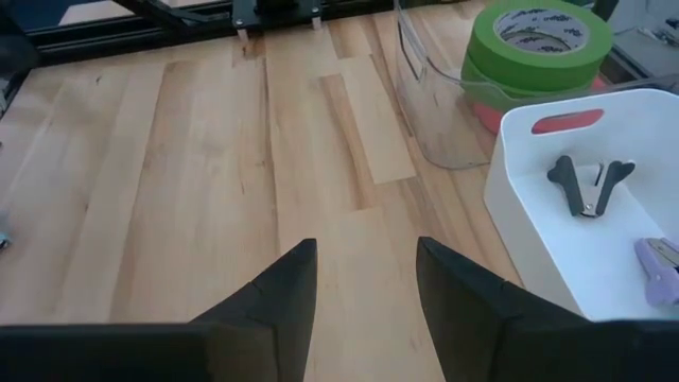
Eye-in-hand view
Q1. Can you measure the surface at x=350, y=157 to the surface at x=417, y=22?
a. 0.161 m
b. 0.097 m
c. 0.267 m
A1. c

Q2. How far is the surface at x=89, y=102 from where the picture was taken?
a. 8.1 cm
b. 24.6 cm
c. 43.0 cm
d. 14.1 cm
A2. c

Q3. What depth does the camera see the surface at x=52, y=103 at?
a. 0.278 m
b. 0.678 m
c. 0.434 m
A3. c

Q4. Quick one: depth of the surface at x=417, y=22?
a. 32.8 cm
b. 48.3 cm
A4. b

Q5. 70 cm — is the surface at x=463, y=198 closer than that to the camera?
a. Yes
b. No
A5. a

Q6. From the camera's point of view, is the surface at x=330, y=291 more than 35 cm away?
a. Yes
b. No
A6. b

